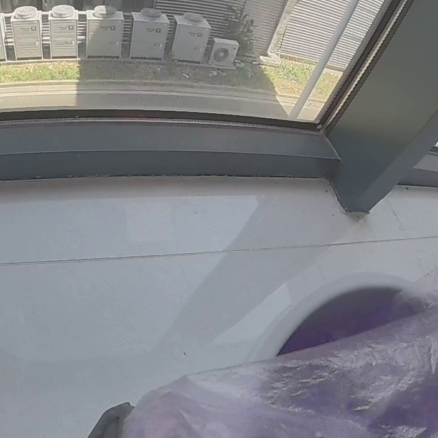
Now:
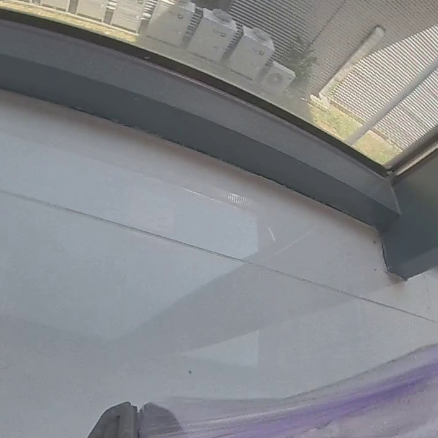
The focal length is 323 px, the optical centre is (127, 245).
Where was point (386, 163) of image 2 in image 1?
[315, 117]
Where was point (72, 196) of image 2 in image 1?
[57, 250]
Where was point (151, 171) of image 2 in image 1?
[113, 207]
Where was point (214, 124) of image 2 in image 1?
[150, 151]
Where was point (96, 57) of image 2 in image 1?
[38, 131]
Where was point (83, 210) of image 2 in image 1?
[68, 258]
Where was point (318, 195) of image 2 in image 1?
[264, 171]
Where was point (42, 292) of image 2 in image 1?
[57, 330]
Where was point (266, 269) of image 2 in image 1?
[233, 252]
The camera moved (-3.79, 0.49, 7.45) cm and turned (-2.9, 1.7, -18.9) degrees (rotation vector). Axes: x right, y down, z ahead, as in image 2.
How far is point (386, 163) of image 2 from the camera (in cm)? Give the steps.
Match in image 1: (315, 117)
Lens distortion: too large to triangulate
Depth by eye ≈ 44.3 cm
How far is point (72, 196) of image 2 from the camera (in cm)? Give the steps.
Match in image 1: (57, 250)
Lens distortion: small
Corrected for the turn = (57, 250) rotated by (2.9, -1.7, 18.9) degrees = (52, 209)
Shift in x = 52 - 72 = -20 px
Pixels from centre = 52 - 127 = -75 px
Depth = (focal length × move right - pixels from centre × move ahead) / shift = (323 × (-3.79) - (-75) × 7.45) / (-20) = (-1224.17 - (-558.75)) / (-20) = -665.42 / (-20) = 33.3 cm
